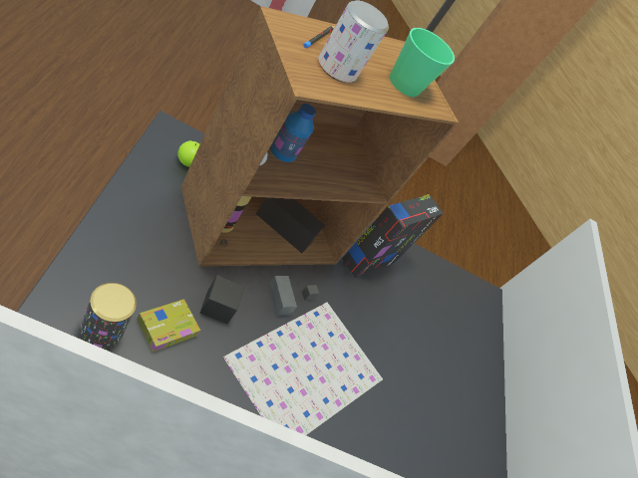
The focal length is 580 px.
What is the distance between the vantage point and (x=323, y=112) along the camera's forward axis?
125.6 centimetres

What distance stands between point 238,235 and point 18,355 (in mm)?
599

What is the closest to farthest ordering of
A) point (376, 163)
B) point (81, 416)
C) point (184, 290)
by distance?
point (81, 416)
point (184, 290)
point (376, 163)

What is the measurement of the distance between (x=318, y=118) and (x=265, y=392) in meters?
0.589

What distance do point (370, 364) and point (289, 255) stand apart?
0.308 metres

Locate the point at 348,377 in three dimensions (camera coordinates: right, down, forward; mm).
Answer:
(62, 294, 1230)

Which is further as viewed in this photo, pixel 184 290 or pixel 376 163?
pixel 376 163

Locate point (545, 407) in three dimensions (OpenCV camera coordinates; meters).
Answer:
(0.491, 0.366, 1.259)

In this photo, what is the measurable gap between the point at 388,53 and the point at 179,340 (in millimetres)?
668

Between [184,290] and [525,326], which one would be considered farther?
[525,326]

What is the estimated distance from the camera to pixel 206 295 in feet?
3.849

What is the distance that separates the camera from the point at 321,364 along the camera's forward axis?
3.996 ft

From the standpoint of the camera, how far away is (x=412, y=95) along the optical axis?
3.405 feet

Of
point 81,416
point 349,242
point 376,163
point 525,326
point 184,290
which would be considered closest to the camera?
point 81,416

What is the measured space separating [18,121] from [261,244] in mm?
1536

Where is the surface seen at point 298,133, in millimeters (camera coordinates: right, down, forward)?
(-39, -199, 1100)

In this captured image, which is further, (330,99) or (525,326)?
(525,326)

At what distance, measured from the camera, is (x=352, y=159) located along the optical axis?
1.261 meters

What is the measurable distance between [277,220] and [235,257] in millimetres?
142

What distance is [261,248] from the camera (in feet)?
4.331

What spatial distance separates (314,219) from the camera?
1.348 metres

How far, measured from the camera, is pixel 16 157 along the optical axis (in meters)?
2.221

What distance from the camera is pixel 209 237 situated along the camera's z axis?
117.2cm
